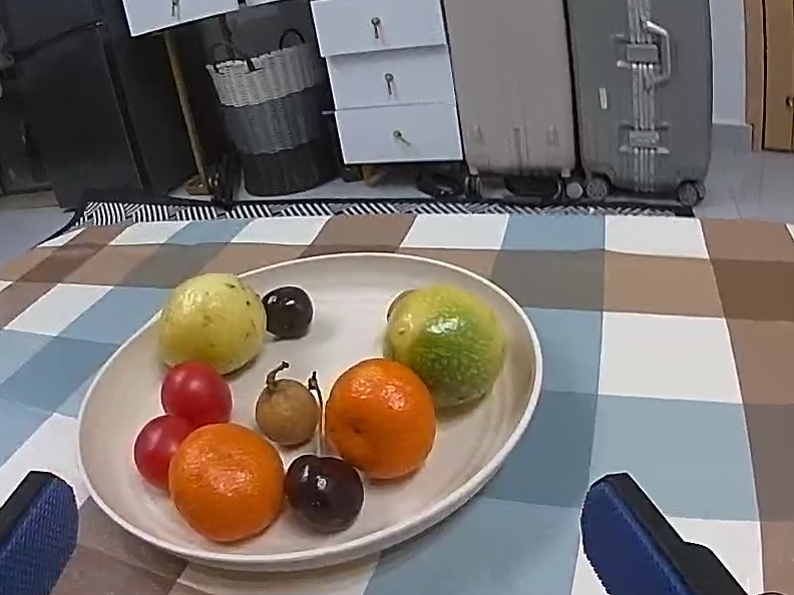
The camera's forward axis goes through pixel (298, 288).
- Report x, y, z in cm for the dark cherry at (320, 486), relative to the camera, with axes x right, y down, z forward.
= -0.3, 5.7, 19.5
